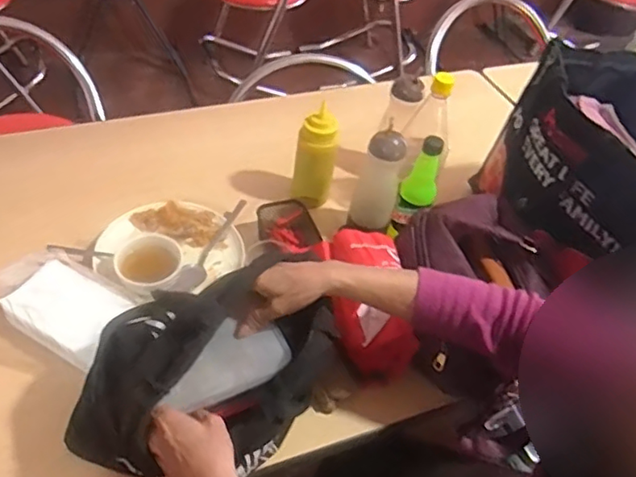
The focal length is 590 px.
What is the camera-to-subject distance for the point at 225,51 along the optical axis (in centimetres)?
234.9

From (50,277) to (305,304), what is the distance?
37.9 centimetres

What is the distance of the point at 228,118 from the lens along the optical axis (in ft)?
3.79

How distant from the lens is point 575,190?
81.9cm

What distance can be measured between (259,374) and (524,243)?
410mm

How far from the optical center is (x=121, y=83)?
249.3 cm

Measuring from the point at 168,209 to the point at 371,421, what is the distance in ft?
1.51

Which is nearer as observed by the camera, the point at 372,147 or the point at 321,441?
the point at 321,441

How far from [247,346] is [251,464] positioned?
12.8 centimetres

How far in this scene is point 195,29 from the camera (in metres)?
2.38

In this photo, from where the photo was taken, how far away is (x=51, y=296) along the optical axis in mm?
772

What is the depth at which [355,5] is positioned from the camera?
254.6 centimetres

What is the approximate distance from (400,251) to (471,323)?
21.3 centimetres

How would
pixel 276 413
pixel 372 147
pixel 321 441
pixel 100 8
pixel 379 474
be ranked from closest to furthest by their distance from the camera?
pixel 276 413
pixel 321 441
pixel 372 147
pixel 379 474
pixel 100 8

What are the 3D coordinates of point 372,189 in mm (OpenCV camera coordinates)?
(87, -79, 956)

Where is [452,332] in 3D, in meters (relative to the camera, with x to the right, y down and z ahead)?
(0.154, 0.108, 0.684)

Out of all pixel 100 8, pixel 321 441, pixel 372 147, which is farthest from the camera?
pixel 100 8

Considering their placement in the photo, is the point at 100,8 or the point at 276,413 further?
the point at 100,8

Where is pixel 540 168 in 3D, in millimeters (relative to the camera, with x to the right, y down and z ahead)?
(319, -100, 864)

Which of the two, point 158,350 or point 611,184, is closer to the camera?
point 158,350

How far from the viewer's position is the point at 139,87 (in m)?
2.52

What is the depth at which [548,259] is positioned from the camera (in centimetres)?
80.4

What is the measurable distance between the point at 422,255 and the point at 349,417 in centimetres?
24.4
